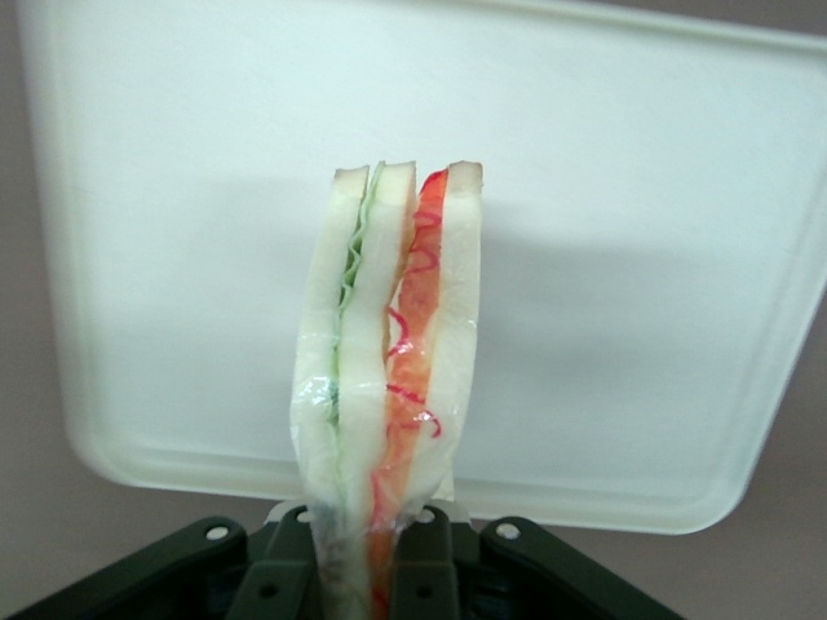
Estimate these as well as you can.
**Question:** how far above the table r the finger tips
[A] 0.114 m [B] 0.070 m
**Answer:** [A]

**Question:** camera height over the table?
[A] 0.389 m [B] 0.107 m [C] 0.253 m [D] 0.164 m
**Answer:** [C]

